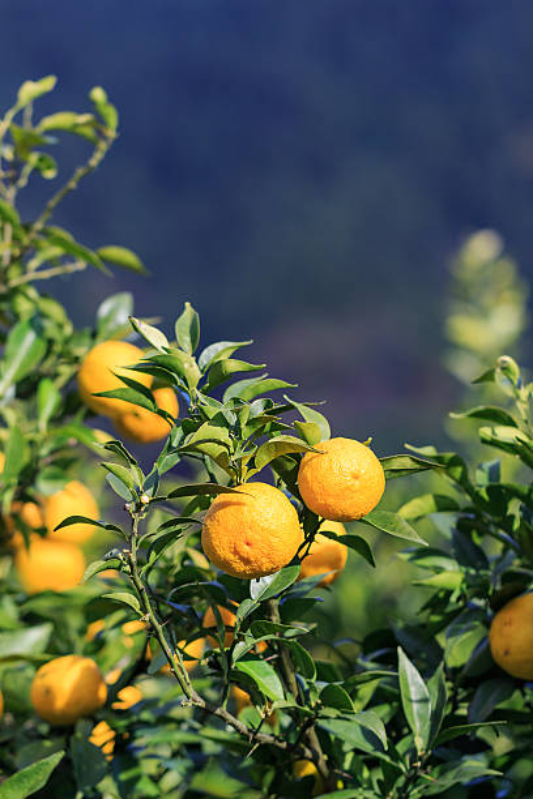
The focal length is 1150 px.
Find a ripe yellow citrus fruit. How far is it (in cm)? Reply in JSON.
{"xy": [251, 532], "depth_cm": 73.1}
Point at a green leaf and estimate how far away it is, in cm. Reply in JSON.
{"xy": [414, 701], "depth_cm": 86.2}
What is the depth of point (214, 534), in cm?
74.7
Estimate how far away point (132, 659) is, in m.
1.06
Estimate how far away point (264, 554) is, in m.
0.74
